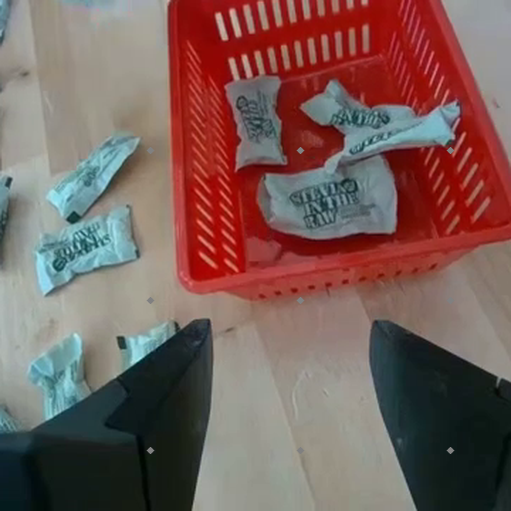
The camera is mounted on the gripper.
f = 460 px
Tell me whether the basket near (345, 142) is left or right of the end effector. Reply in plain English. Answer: Right, I think.
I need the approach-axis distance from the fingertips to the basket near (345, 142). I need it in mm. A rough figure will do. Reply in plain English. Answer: Estimated 118mm.
